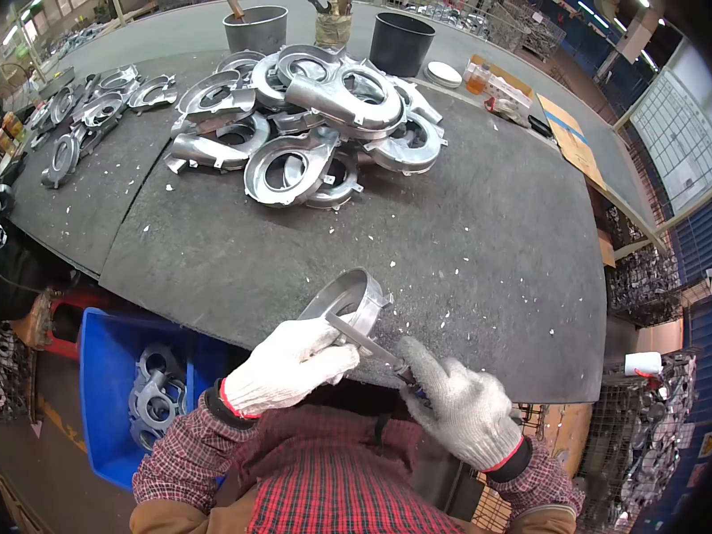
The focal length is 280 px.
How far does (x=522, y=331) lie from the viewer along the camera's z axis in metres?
0.475

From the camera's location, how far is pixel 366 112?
383 mm

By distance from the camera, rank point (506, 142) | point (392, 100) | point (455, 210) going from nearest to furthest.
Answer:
point (392, 100) < point (455, 210) < point (506, 142)

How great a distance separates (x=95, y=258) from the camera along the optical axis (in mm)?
376

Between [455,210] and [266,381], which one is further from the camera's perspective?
[455,210]

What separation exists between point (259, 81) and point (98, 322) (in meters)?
0.757

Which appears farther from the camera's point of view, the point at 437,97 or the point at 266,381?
the point at 437,97

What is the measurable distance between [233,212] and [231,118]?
192mm

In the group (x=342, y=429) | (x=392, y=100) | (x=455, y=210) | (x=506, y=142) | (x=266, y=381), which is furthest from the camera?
(x=506, y=142)

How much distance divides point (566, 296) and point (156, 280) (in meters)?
0.875

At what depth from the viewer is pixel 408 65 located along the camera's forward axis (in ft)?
2.084

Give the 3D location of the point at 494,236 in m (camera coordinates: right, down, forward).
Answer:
(0.296, -0.064, 0.529)

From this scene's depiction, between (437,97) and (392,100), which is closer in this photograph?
(392,100)

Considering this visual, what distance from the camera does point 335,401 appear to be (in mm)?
664

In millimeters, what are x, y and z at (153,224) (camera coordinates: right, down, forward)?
(-390, -84, 423)

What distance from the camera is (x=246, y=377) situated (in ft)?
0.789

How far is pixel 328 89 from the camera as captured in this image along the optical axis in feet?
1.178

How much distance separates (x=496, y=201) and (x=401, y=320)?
1.205 feet

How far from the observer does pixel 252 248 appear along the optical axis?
1.431ft

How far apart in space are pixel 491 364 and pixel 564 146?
880 millimetres

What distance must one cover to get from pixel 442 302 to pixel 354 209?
231mm

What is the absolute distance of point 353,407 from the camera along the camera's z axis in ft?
2.142

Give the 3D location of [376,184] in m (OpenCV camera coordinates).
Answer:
(0.041, -0.161, 0.522)
